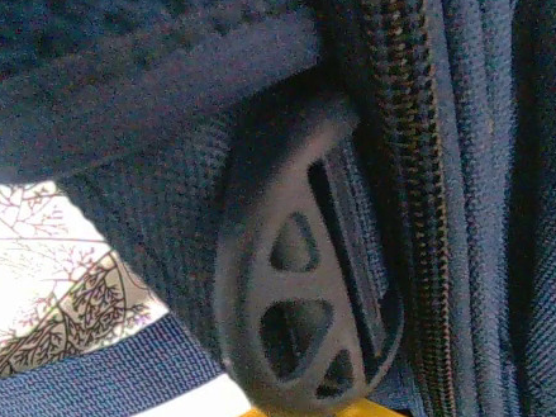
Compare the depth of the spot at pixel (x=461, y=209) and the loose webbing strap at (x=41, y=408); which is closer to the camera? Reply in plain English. The spot at pixel (x=461, y=209), I think.
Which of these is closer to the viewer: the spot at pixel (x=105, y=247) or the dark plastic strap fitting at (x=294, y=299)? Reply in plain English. The dark plastic strap fitting at (x=294, y=299), it seems.
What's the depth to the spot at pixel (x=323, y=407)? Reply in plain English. Approximately 66 millimetres.
